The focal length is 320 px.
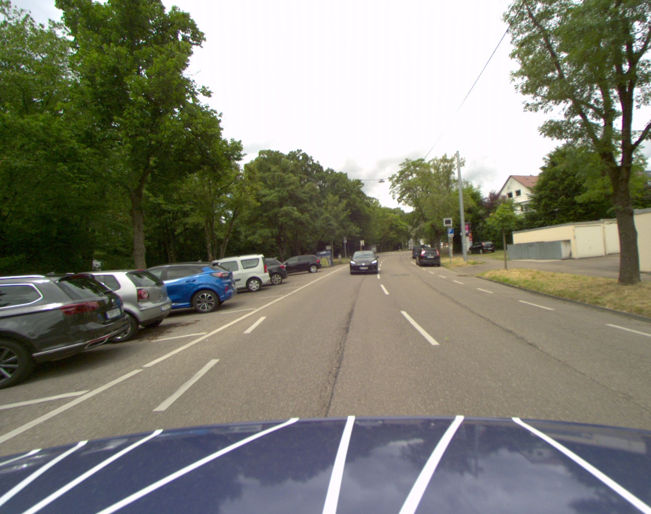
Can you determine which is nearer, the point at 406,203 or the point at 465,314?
the point at 465,314

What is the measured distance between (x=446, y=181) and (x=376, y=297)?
24.0 metres

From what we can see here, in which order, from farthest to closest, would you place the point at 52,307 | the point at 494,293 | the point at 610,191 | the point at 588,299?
the point at 494,293
the point at 610,191
the point at 588,299
the point at 52,307

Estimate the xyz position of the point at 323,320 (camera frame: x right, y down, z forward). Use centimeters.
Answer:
(1, 155, 787)

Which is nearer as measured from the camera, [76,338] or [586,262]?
[76,338]

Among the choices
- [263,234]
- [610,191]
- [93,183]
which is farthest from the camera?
[263,234]

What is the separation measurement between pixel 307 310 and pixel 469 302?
4943 millimetres

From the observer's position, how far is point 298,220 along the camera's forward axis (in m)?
29.8

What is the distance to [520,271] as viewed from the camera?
49.6ft

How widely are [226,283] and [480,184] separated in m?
44.8

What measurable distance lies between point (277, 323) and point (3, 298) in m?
4.55

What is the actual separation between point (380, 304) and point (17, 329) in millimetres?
7635

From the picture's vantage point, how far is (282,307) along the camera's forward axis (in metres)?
9.99

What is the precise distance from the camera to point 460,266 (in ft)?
77.9

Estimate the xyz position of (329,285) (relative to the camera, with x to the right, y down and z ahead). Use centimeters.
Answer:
(26, 137, 1532)

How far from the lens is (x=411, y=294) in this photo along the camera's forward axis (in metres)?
11.4

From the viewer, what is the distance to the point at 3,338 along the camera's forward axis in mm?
4448

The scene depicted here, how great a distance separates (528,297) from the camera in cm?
1001

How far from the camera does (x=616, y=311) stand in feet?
22.2

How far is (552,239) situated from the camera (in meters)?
21.3

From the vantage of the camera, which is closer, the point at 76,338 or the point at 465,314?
the point at 76,338

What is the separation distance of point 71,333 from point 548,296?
11468 millimetres

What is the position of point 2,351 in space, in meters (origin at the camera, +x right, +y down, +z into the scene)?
(-4.17, 1.23, 4.58)
